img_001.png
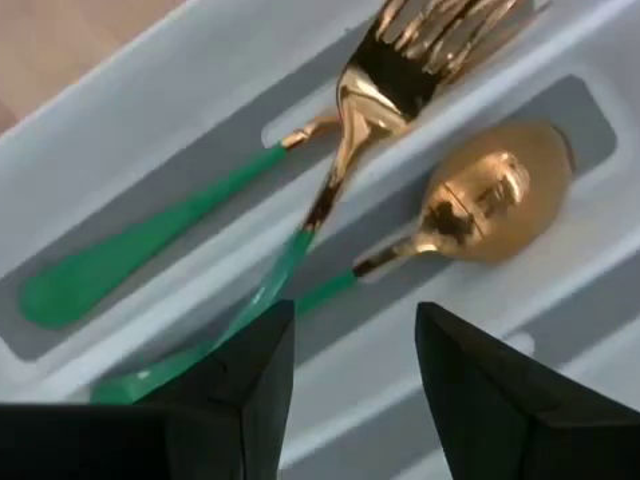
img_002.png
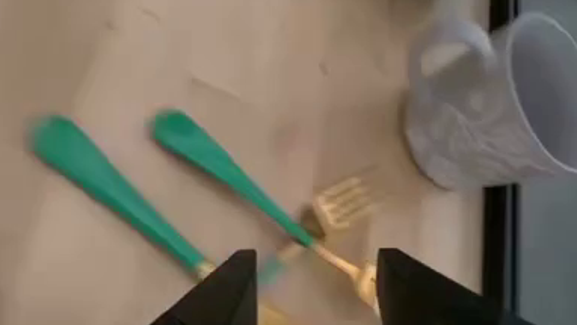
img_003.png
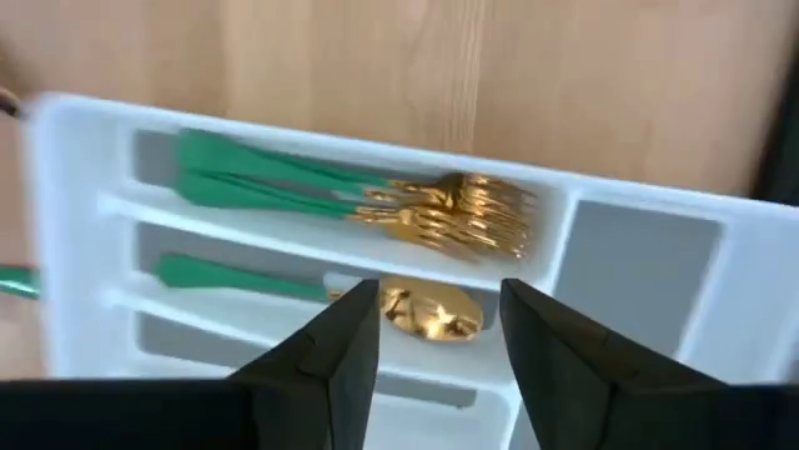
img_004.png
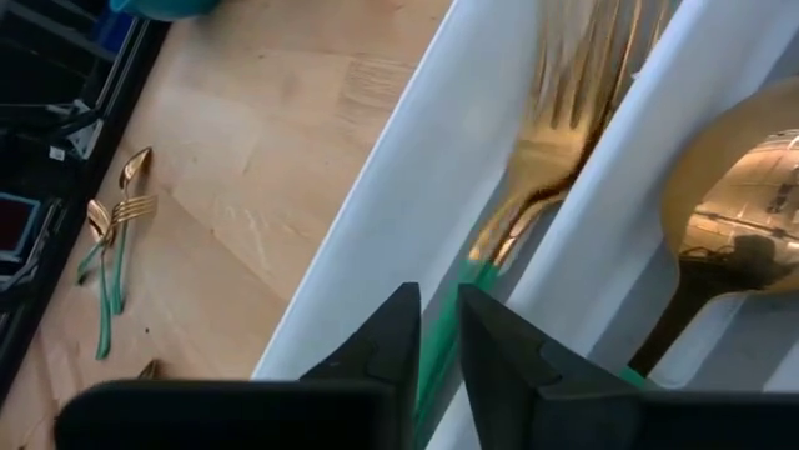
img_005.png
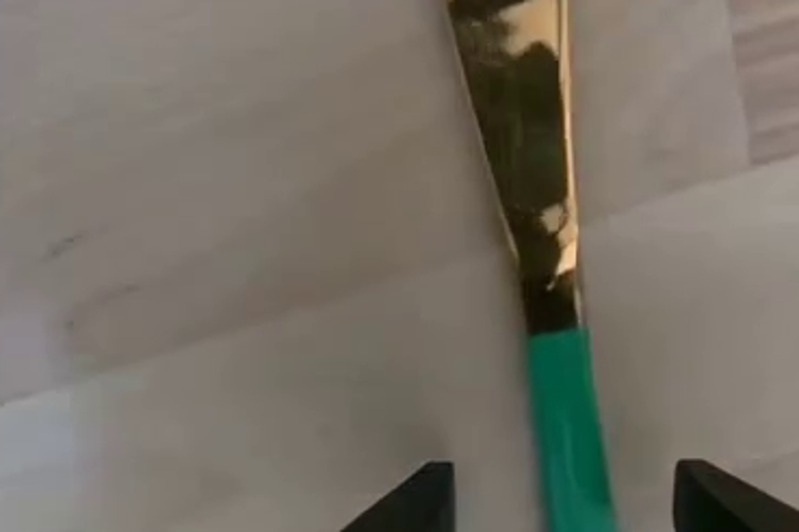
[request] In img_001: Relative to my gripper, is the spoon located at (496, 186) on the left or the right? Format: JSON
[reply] {"result": "right"}
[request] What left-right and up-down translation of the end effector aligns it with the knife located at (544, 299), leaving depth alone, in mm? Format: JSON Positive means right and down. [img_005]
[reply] {"right_mm": -3, "down_mm": -30}
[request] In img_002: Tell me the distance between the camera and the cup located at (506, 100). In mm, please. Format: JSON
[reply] {"result_mm": 274}
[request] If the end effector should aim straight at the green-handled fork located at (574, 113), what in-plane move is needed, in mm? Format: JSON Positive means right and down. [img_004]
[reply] {"right_mm": 48, "down_mm": -44}
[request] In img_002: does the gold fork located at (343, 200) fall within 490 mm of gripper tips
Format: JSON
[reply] {"result": true}
